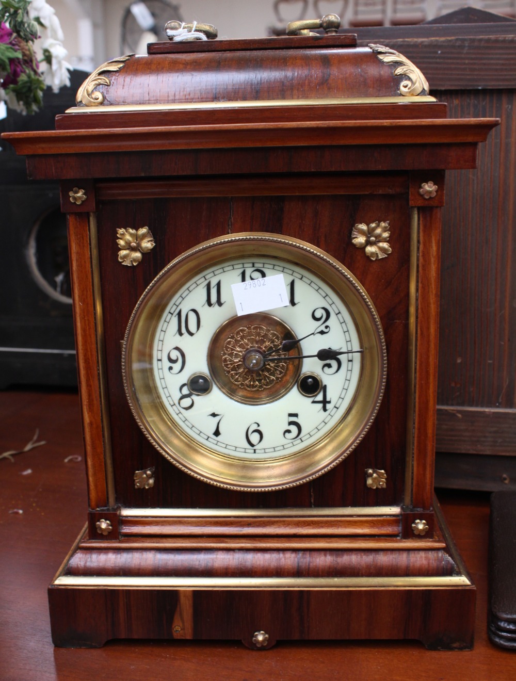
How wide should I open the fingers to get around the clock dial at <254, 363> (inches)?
Close to 6.1 in.
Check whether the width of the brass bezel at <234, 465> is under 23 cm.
Yep.
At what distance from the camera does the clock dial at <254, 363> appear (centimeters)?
It's 63.2 cm away.
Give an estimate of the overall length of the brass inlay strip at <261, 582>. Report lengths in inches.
About 9.6 in.
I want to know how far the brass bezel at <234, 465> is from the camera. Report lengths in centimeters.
Around 64.6 cm.
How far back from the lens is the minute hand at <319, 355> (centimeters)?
The depth is 63.0 cm.
